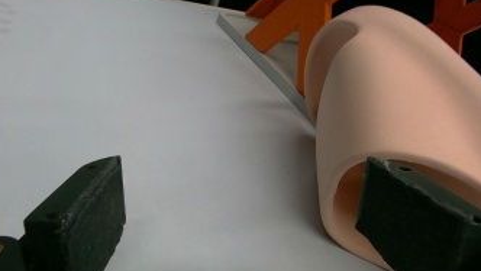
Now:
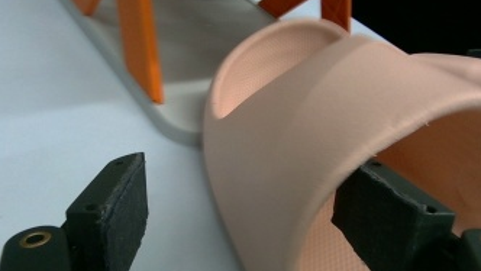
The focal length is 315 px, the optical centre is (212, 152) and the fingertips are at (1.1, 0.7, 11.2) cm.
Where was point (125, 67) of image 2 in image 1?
[296, 90]
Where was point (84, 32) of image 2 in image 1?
[257, 65]
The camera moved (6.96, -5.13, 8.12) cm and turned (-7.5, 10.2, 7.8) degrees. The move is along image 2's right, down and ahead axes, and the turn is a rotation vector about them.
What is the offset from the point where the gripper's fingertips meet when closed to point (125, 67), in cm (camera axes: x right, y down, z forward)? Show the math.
In image 1: (296, 90)
Lens distortion: small
Without the rotation = (296, 90) rotated by (7.5, -10.2, -7.8) degrees = (228, 41)
Shift in x = 228 - 125 = 103 px
Pixels from centre = 228 - 212 = 16 px
Depth = (focal length · move right - pixels from centre · move ahead) / shift = (315 · 6.96 - 16 · 8.12) / 103 = (2192.4 - 129.92) / 103 = 2062.48 / 103 = 20.0 cm
Right of the camera = (x - centre x) · depth / focal length = (125 - 212) · 20.0 / 315 = -5.5 cm
Down from the camera = (y - centre y) · depth / focal length = (67 - 152) · 20.0 / 315 = -5.4 cm
From the fingertips = (right, down, depth) - fingertips = (-5.5, -5.4, 20.0) - (1.1, 0.7, 11.2) = (-6.6, -6.1, 8.8) cm
Would the fingertips close on that exact spot? no
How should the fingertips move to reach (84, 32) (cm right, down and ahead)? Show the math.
In image 1: (257, 65)
Lens distortion: small
Without the rotation = (257, 65) rotated by (7.5, -10.2, -7.8) degrees = (186, 18)
Shift in x = 186 - 84 = 102 px
Pixels from centre = 186 - 212 = -26 px
Depth = (focal length · move right - pixels from centre · move ahead) / shift = (315 · 6.96 - (-26) · 8.12) / 102 = (2192.4 - (-211.12)) / 102 = 2403.52 / 102 = 23.6 cm
Right of the camera ≈ -9.6 cm
Down from the camera ≈ -9.1 cm
From the fingertips = (right, down, depth) - fingertips = (-9.6, -9.1, 23.6) - (1.1, 0.7, 11.2) = (-10.7, -9.8, 12.4) cm
Would the fingertips close on that exact spot? no
